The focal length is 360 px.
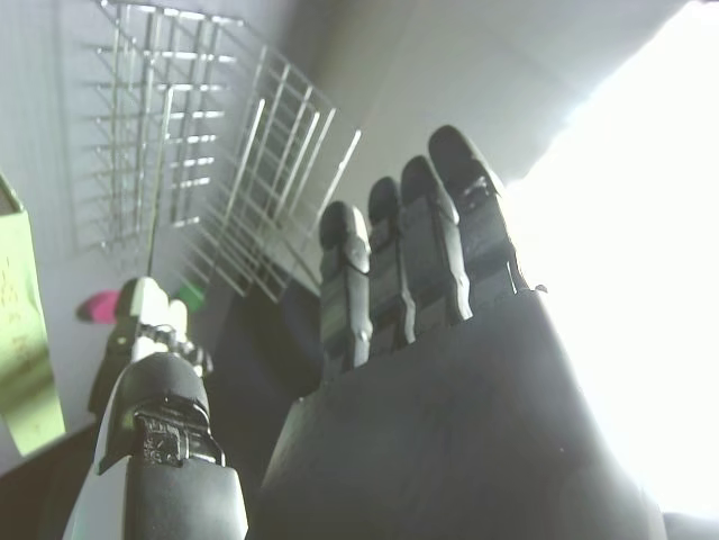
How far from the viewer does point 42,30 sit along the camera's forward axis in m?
0.20

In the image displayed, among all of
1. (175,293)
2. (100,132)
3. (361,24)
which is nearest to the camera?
(100,132)

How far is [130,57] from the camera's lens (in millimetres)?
252

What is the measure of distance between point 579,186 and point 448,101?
154 millimetres

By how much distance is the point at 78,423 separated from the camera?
0.60m

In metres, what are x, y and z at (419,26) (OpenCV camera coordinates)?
(0.037, -0.242, 0.346)

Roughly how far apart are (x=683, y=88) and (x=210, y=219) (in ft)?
1.59

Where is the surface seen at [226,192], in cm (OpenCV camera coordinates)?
(-18.0, -10.2, 42.6)

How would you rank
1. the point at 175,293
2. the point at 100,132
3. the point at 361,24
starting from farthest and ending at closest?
the point at 175,293
the point at 361,24
the point at 100,132

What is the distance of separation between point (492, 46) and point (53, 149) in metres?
0.37

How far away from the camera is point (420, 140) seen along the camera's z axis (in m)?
0.40

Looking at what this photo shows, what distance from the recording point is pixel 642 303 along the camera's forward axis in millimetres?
386

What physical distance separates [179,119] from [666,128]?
41.8 centimetres

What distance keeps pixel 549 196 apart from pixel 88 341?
0.57 meters

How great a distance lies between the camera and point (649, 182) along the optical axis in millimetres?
330

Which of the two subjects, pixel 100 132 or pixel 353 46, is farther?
pixel 353 46

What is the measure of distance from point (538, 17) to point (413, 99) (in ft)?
0.42

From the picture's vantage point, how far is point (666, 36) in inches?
11.07

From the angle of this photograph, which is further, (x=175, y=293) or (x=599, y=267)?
(x=175, y=293)

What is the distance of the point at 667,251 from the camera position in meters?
0.35

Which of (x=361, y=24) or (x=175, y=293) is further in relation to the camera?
(x=175, y=293)

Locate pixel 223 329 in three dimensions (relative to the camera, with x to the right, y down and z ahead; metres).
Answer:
(-0.315, 0.098, 0.730)

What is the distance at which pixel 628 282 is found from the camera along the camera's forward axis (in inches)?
15.00
